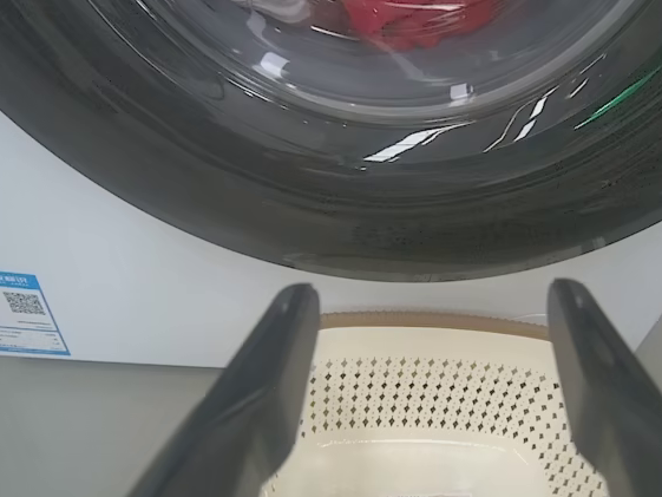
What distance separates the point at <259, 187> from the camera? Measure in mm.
It's 368mm away.

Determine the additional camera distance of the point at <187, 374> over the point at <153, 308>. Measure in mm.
I'd say 83mm.

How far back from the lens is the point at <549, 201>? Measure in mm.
Looks like 347mm.

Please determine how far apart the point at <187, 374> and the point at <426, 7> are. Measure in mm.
412mm or so.

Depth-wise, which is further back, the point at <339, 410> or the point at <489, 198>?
The point at <339, 410>, I'd say.

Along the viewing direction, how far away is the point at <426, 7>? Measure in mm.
Estimated at 393mm.

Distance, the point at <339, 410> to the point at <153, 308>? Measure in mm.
Roughly 186mm in a straight line.

